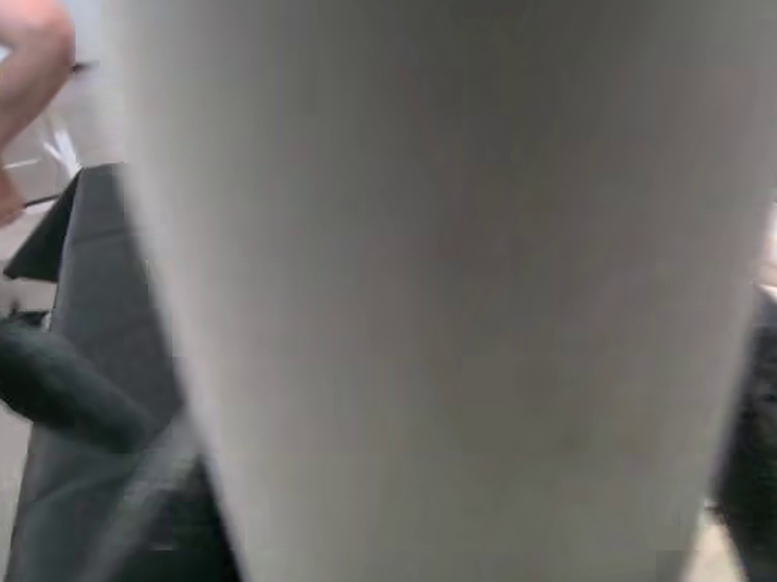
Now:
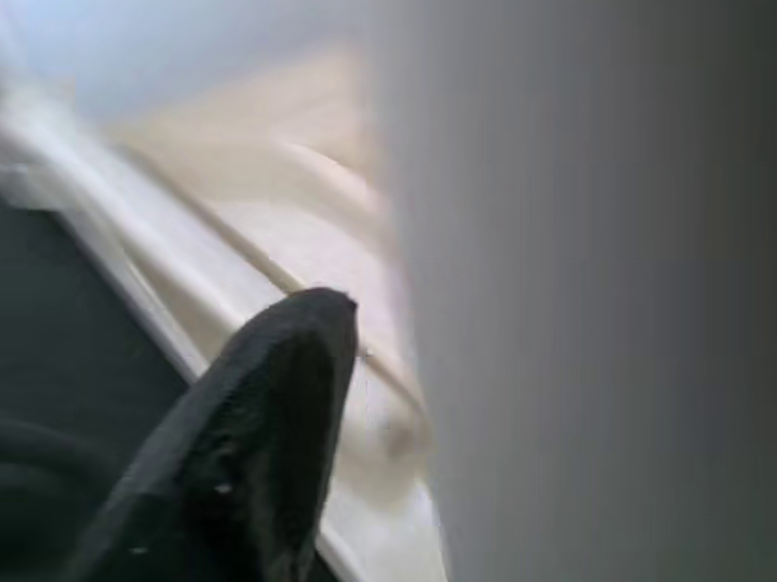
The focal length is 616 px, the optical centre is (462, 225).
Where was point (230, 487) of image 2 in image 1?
on the gripper
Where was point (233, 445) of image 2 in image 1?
on the gripper
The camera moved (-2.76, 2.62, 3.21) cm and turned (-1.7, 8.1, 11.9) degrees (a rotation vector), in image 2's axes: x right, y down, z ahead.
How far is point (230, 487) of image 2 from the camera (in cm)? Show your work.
Match in image 1: it moves with the camera, so can't triangulate
Depth by eye ≈ 6.5 cm
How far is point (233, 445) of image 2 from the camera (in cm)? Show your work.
Match in image 1: it moves with the camera, so can't triangulate
Depth by eye ≈ 6.6 cm
